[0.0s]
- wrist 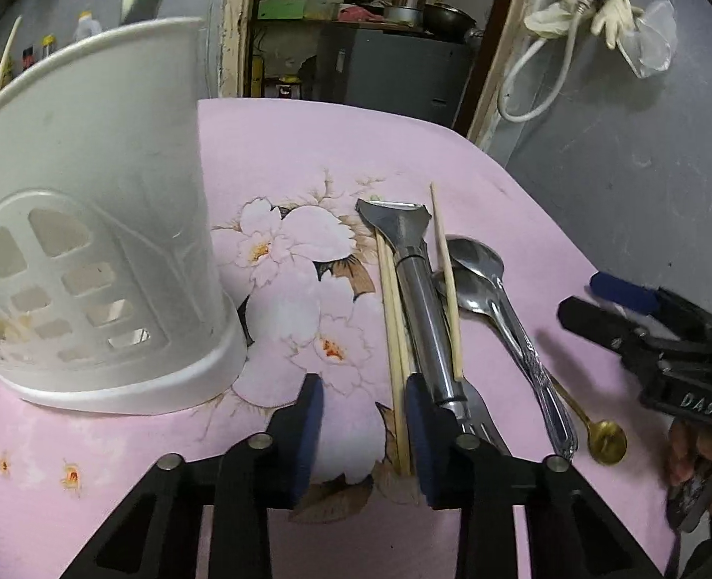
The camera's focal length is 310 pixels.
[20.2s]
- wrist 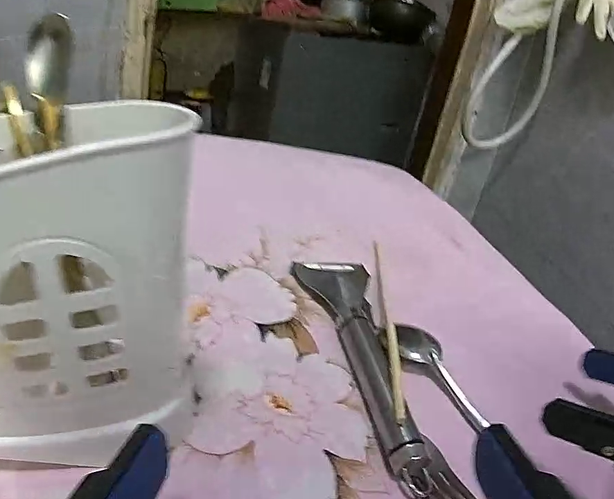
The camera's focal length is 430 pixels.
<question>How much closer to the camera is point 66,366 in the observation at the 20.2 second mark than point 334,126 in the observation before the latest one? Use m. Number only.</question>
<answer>0.186</answer>
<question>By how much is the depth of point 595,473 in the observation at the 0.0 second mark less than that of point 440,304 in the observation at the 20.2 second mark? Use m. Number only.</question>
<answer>0.175</answer>
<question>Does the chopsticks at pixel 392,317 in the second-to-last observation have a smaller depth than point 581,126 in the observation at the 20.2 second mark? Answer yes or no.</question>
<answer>Yes</answer>
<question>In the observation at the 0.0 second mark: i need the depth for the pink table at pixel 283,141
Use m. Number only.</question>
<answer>0.264</answer>
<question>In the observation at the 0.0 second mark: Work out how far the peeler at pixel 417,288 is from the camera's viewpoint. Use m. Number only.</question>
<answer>0.163</answer>
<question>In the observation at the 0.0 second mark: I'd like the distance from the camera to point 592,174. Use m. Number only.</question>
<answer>0.563</answer>
